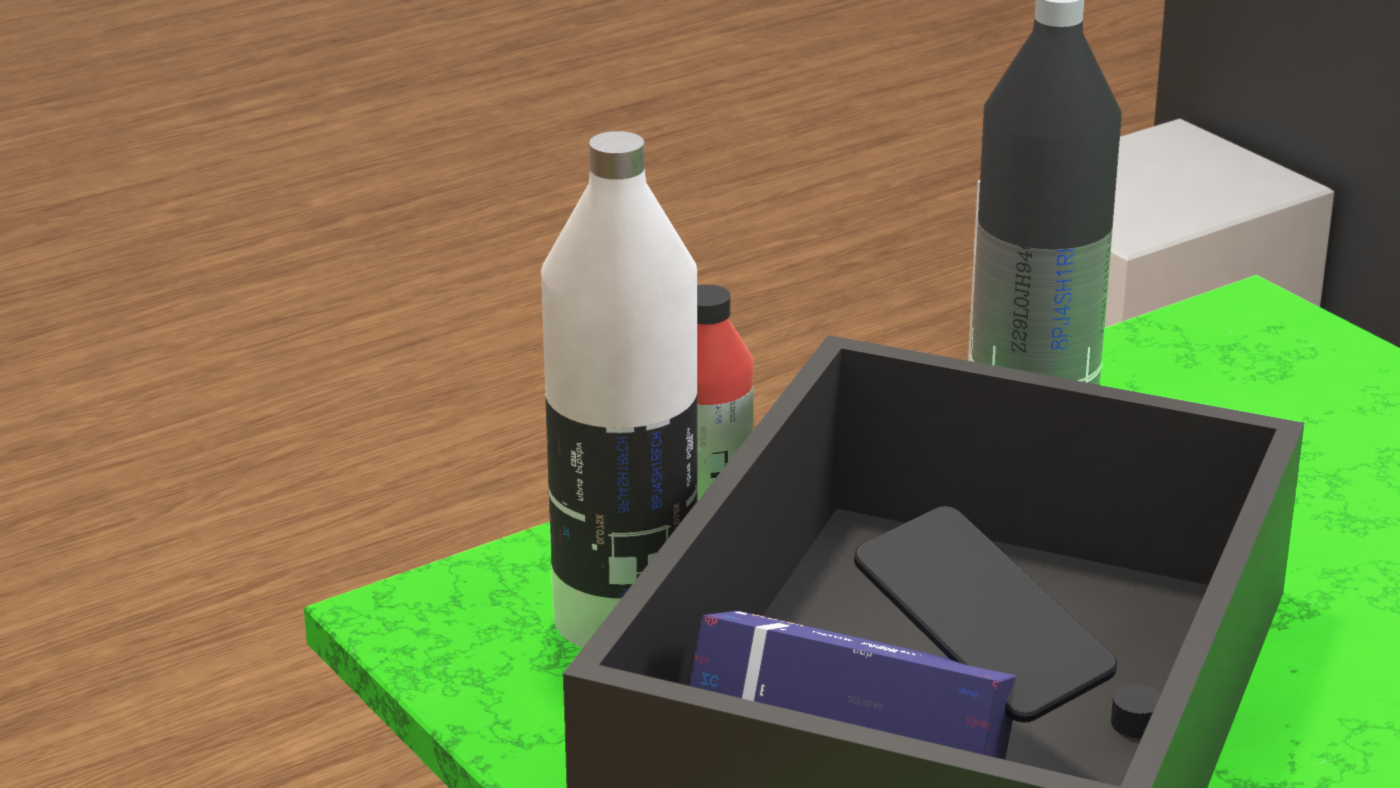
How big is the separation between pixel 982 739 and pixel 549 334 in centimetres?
33.9

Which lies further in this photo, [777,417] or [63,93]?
[63,93]

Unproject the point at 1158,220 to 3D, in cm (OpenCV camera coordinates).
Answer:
(51.0, -19.3, 296.4)

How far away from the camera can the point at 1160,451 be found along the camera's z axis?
5.283 ft

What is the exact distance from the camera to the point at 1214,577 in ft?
4.699

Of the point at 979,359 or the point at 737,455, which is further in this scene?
the point at 979,359

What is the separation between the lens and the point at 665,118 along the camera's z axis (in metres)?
3.864

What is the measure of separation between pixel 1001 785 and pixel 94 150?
8.963ft

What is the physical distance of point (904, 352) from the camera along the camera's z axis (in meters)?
1.658

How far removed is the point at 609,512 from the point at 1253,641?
1.245 feet

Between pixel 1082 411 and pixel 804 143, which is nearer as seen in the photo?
pixel 1082 411

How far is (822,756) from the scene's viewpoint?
51.76 inches

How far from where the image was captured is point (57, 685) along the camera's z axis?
2622 millimetres

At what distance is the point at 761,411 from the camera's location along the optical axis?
3.103 meters

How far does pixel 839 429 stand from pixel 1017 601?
0.266 m

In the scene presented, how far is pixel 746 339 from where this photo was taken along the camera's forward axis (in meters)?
3.260

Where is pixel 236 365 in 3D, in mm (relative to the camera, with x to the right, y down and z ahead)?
(-557, -34, 3204)

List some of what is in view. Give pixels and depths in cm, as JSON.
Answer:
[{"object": "bottle", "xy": [1047, 205], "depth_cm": 169.2}, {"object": "cap", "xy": [1133, 709], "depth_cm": 149.7}]
